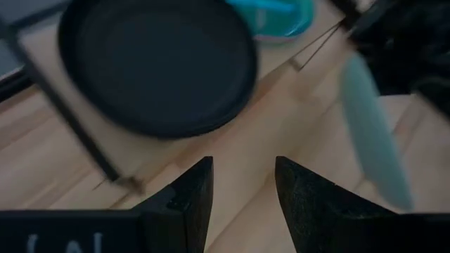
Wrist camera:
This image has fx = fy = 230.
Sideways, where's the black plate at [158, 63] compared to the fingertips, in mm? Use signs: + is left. 81
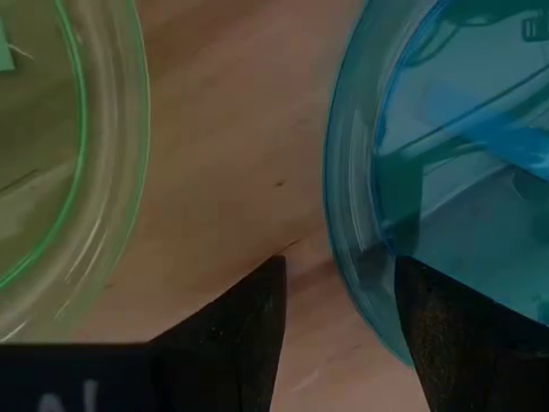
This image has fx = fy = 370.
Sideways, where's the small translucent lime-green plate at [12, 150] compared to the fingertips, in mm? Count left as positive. 81
